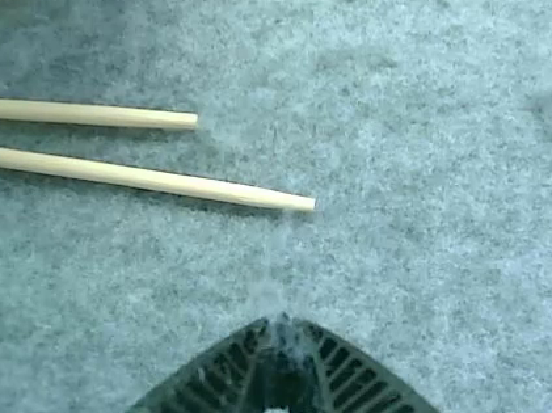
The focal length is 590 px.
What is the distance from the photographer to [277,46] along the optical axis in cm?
19.4

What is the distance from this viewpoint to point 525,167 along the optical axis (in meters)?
0.179

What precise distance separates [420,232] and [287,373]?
0.073 metres

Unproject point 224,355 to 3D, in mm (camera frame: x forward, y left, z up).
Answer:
(113, 10, -28)

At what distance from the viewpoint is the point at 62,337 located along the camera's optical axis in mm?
159

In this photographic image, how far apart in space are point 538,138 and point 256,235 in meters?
0.095

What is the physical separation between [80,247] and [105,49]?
2.58 inches

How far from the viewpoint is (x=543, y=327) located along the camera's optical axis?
6.32 inches

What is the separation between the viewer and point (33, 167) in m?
0.173

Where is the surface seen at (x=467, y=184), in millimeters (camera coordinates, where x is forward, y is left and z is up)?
(177, -59, 7)

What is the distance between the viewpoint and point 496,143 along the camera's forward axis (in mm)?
182

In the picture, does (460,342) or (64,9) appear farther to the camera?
(64,9)

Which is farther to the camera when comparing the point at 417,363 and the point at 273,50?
the point at 273,50

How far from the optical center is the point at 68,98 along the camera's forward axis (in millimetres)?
186

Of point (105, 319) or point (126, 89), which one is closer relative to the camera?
point (105, 319)

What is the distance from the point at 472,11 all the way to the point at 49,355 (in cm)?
17.1

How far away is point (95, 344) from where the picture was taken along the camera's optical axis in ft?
0.520

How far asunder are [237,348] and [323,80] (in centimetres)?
10.3

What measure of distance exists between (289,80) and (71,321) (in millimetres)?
96

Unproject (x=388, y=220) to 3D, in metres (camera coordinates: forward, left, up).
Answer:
(0.172, -0.033, -0.004)

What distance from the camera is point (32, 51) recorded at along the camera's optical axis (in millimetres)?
192
